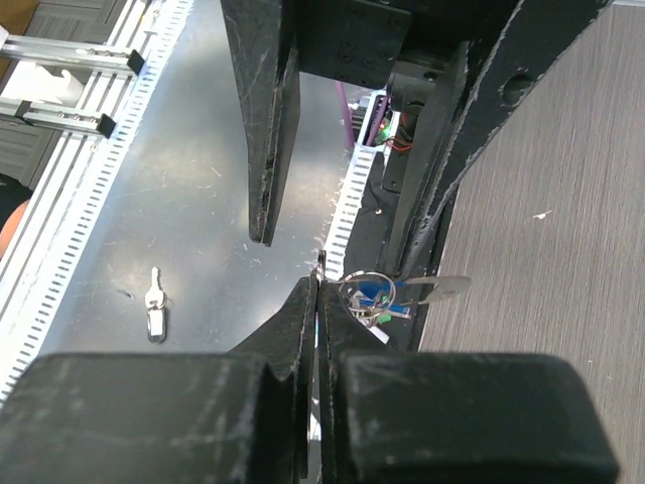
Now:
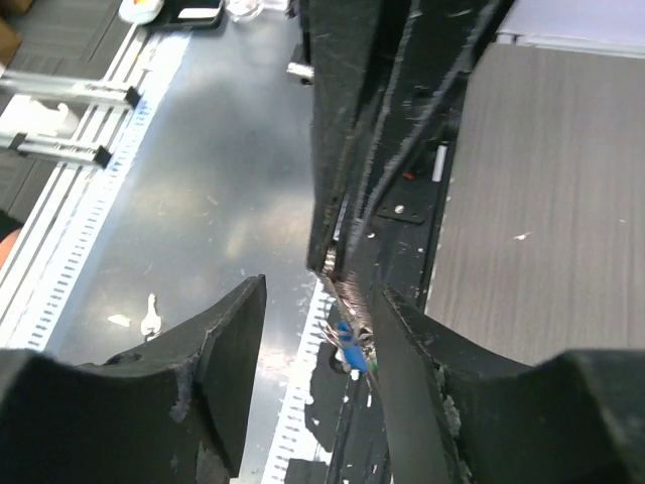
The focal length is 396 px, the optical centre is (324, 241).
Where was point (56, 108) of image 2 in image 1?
[60, 74]
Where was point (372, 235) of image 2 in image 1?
[379, 211]
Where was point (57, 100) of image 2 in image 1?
[61, 65]
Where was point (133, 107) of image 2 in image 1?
[137, 73]
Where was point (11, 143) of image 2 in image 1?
[16, 111]
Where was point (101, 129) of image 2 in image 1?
[105, 96]
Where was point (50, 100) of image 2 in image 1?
[54, 65]
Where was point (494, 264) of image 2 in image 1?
[509, 245]
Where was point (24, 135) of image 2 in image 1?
[29, 103]
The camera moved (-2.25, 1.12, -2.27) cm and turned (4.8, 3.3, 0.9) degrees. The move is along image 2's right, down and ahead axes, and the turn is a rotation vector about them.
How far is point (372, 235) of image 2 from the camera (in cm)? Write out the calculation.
Same point in image 1: (379, 211)
Lens distortion: small
Corrected for the turn = (379, 211) rotated by (-4.8, -3.3, -0.9) degrees = (356, 244)
Disparity in x = 356 - 372 = -16 px
Pixels from centre = 356 - 324 = 32 px
Depth = (focal length * move right - pixels from centre * move ahead) / disparity = (396 * (-2.25) - 32 * (-2.27)) / (-16) = (-891 - (-72.64)) / (-16) = -818.36 / (-16) = 51.1 cm
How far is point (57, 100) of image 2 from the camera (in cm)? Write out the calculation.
Same point in image 1: (61, 65)
Lens distortion: small
Corrected for the turn = (61, 65) rotated by (-4.8, -3.3, -0.9) degrees = (34, 101)
Disparity in x = 34 - 57 = -23 px
Pixels from centre = 34 - 324 = -290 px
Depth = (focal length * move right - pixels from centre * move ahead) / disparity = (396 * (-2.25) - (-290) * (-2.27)) / (-23) = (-891 - 658.3) / (-23) = -1549.3 / (-23) = 67.4 cm
